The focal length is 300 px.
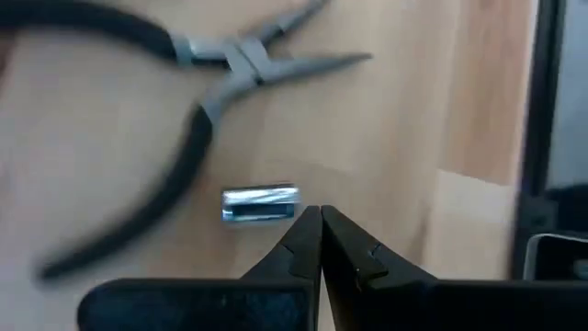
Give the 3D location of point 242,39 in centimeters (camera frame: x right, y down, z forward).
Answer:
(-2.2, -5.2, 12.1)

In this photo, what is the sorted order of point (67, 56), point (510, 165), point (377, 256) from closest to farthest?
point (377, 256) < point (67, 56) < point (510, 165)

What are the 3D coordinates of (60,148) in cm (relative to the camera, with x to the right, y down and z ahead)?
(-8.4, -0.7, 10.4)

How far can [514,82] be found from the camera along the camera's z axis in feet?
0.530

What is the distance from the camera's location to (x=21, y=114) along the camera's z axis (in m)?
0.102

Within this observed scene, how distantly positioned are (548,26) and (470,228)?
0.129 m

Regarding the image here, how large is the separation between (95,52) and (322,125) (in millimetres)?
92

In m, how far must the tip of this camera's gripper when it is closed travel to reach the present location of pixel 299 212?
0.018

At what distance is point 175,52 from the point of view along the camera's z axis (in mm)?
113

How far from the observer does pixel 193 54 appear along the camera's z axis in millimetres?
115

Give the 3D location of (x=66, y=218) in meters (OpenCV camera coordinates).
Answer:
(-0.081, 0.018, 0.104)

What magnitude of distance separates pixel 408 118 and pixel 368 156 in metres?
0.029

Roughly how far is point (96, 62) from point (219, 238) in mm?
80

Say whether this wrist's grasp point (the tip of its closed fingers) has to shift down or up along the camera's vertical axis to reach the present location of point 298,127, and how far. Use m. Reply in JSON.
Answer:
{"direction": "up", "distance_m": 0.036}

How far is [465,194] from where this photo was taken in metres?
0.148

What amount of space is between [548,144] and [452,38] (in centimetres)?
8.2

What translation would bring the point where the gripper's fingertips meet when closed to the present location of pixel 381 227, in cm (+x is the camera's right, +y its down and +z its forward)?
(2.9, 0.8, 2.6)

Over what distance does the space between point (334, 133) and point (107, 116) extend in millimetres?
90

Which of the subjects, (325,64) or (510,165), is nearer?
(325,64)

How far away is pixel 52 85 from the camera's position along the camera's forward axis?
4.13 inches

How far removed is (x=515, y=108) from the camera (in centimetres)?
16.1

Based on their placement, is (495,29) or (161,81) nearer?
(161,81)

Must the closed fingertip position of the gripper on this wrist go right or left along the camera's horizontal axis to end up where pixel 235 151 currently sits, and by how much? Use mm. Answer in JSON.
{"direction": "left", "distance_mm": 34}

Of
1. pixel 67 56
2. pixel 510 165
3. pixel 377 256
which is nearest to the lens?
pixel 377 256

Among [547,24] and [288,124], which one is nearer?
[288,124]

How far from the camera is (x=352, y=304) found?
0.067 metres

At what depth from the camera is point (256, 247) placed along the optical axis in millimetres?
120
